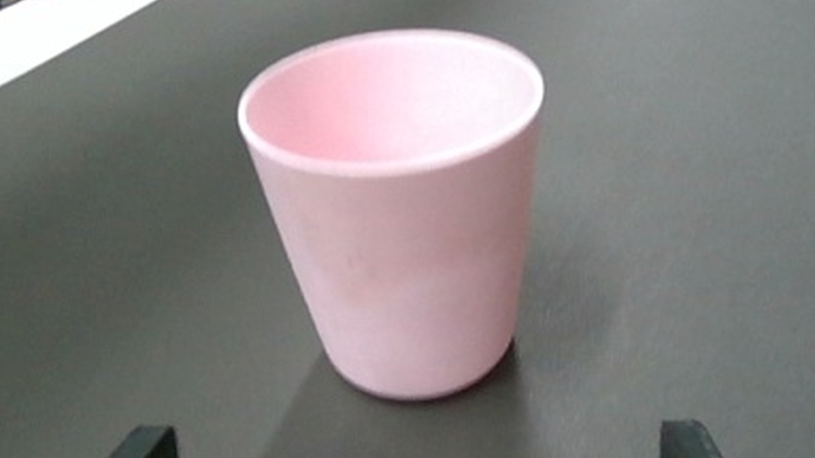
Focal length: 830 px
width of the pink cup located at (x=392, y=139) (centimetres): 7
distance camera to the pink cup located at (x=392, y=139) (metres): 0.24
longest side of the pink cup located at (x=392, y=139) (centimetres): 10
